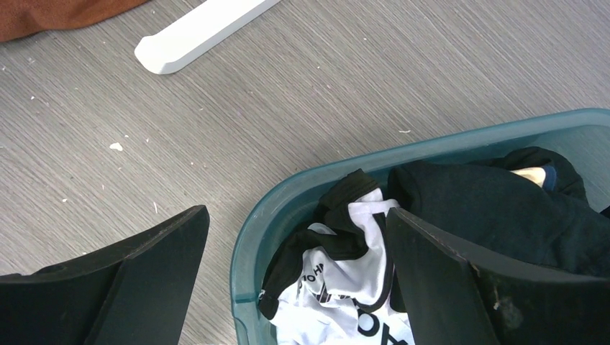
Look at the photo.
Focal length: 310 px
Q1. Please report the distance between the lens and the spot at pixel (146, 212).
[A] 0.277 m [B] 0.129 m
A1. [A] 0.277 m

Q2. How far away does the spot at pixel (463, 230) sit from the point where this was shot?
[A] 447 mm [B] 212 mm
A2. [B] 212 mm

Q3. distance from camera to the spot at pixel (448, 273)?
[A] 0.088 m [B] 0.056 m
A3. [A] 0.088 m

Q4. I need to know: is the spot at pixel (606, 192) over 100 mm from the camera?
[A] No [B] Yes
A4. [B] Yes

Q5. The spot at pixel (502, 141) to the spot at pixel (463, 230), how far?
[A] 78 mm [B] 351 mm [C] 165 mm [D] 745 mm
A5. [A] 78 mm

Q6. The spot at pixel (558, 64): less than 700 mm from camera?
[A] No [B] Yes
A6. [B] Yes

